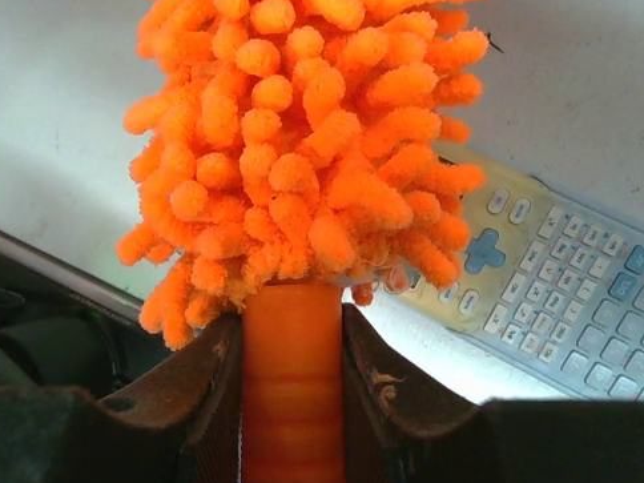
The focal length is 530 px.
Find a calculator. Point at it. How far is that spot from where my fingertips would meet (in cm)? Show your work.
Where the fingertips would meet: at (296, 312), depth ~ 14.9 cm
Calculator: at (571, 294), depth ~ 22.9 cm
Forward = object depth - fingertip depth = 22.9 - 14.9 = 8.0 cm
Right of the fingertips ~ 11.9 cm
Down from the fingertips ~ 0.2 cm
Total distance = sqrt(forward**2 + right**2 + down**2) = sqrt(8.0**2 + 11.9**2 + 0.2**2) = 14.3 cm
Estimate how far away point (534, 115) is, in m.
0.242
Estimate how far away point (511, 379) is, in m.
0.252
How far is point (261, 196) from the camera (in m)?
0.110
